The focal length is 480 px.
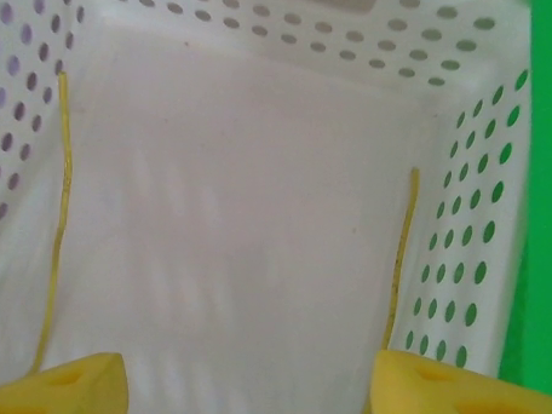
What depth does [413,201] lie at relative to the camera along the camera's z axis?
0.239 metres

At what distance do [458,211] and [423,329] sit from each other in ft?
0.172

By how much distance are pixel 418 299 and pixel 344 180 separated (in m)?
0.066

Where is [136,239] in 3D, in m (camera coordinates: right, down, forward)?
(-0.069, 0.016, 0.231)

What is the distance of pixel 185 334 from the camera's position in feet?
0.741

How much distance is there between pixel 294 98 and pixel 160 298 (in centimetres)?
12.1

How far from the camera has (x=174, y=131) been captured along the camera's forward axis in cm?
24.0

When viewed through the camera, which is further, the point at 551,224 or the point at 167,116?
the point at 167,116

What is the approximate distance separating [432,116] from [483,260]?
0.099 m

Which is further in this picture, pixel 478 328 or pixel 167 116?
pixel 167 116

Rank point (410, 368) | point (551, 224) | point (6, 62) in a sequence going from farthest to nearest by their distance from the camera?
1. point (6, 62)
2. point (551, 224)
3. point (410, 368)

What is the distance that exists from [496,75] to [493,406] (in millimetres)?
163

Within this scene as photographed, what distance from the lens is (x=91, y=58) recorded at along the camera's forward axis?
0.240 meters

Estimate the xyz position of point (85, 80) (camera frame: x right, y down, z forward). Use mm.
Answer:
(-99, -66, 239)

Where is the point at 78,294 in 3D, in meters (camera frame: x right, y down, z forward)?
(-0.096, 0.043, 0.225)

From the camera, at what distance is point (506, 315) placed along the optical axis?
156mm

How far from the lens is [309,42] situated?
232 mm

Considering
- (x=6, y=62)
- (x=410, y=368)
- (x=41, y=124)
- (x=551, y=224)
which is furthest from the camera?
(x=41, y=124)

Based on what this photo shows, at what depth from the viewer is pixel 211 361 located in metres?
0.225

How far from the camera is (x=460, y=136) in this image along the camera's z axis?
0.221 meters

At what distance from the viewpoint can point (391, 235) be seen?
0.779 feet

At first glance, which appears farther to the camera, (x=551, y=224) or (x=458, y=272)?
(x=458, y=272)
